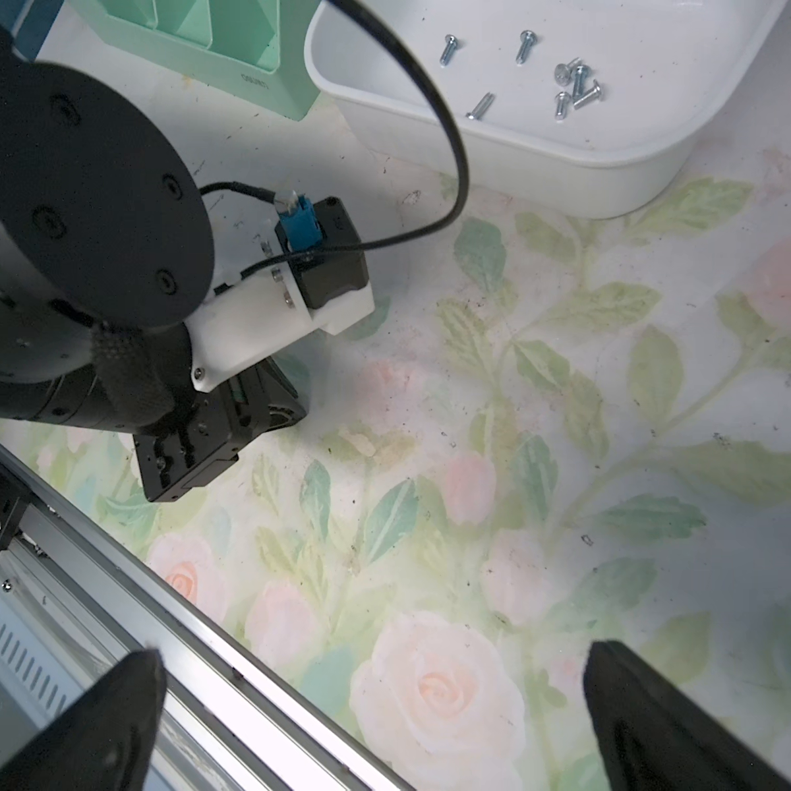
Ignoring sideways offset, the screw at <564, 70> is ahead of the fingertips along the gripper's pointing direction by 285 mm.
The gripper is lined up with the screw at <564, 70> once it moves 129 mm right and 141 mm up.
